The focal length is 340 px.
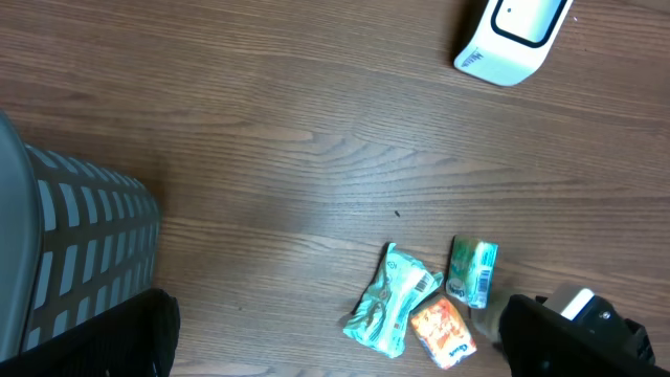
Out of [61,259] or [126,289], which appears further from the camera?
[126,289]

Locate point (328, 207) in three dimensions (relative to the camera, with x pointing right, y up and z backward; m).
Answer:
(-0.010, -0.022, -0.414)

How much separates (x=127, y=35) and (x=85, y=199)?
27.6 centimetres

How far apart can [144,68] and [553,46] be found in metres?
0.520

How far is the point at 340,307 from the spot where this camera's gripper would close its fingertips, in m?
0.338

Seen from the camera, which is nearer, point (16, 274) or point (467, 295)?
point (16, 274)

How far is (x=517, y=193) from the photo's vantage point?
44.6 cm

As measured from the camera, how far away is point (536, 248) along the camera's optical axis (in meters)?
0.449

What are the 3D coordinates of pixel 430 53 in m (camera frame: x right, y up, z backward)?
(0.120, 0.173, -0.432)

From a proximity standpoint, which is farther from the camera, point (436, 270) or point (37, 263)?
point (436, 270)

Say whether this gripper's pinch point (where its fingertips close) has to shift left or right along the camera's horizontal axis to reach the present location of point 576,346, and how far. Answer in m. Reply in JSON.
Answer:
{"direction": "right", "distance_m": 0.049}

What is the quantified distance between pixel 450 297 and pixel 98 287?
377 millimetres

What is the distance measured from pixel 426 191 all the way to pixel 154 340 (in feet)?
1.248

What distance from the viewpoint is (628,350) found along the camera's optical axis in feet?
0.953

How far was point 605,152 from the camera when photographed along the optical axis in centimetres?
46.4

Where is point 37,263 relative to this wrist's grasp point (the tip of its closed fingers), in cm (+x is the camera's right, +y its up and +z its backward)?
(-12.5, 0.3, -4.7)

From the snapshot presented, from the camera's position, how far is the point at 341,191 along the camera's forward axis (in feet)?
1.365

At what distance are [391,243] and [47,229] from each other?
33.5cm

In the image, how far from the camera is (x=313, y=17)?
16.28 inches

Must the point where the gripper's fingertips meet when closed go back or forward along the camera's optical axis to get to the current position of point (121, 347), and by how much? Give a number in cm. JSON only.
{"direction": "back", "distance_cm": 2.0}

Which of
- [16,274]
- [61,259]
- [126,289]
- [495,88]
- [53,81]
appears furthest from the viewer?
[495,88]

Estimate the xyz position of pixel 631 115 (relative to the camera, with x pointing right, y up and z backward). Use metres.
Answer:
(0.412, 0.103, -0.470)

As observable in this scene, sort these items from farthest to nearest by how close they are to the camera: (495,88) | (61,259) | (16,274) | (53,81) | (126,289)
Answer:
(495,88) > (53,81) > (126,289) > (61,259) > (16,274)

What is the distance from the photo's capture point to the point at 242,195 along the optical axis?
401 millimetres

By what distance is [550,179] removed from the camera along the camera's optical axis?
0.453 metres

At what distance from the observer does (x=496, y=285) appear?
442 mm

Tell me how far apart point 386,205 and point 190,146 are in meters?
0.245
